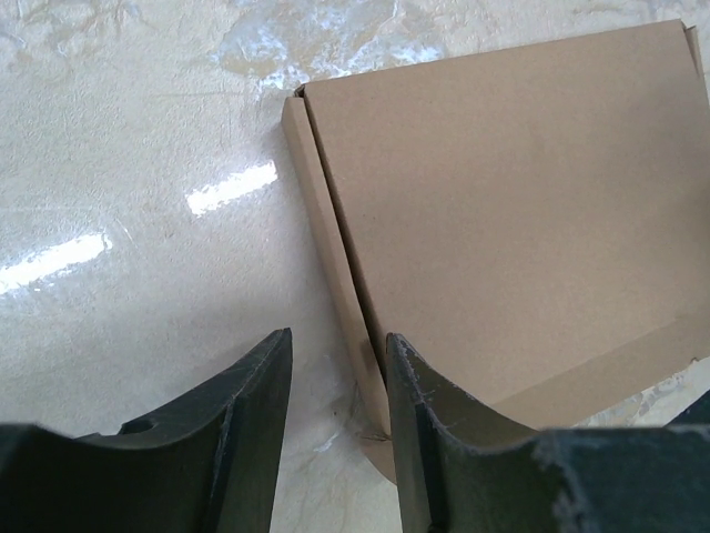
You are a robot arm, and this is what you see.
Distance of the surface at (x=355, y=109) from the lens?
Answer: around 159 mm
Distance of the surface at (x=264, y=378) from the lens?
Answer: around 102 mm
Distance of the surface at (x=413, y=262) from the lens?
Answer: around 160 mm
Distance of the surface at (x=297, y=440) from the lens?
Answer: around 182 mm
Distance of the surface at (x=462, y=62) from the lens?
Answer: around 173 mm
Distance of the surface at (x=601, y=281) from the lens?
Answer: around 181 mm
